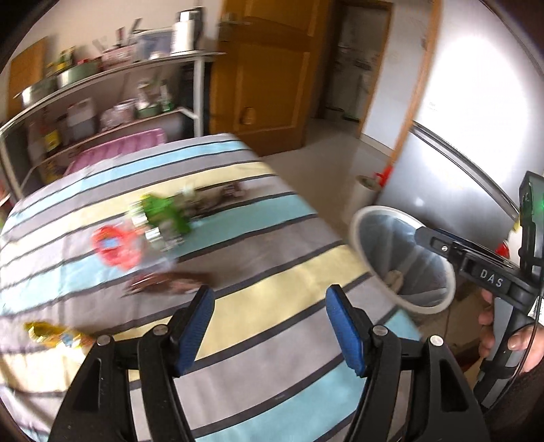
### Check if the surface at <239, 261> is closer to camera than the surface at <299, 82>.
yes

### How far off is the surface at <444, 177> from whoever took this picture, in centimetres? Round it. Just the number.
46

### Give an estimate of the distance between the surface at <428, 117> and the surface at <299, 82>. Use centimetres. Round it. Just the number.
103

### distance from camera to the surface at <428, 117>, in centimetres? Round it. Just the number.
42

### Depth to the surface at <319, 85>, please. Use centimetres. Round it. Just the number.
221

